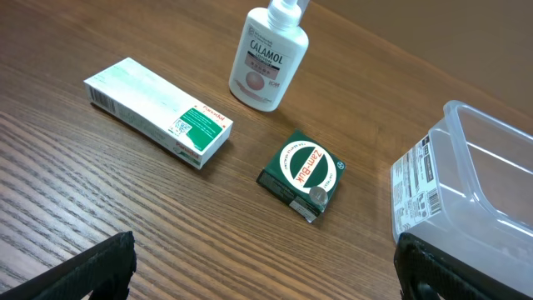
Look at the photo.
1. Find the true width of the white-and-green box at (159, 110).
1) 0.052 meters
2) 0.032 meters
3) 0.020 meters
1
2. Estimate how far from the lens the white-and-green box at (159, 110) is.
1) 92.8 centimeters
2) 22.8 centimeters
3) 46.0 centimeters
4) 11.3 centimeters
2
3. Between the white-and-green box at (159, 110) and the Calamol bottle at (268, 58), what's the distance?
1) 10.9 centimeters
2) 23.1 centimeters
1
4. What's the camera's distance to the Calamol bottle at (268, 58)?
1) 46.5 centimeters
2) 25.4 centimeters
2
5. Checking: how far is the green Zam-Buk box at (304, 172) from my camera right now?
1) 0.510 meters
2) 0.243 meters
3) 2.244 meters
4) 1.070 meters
2
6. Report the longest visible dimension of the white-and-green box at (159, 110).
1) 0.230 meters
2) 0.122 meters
2
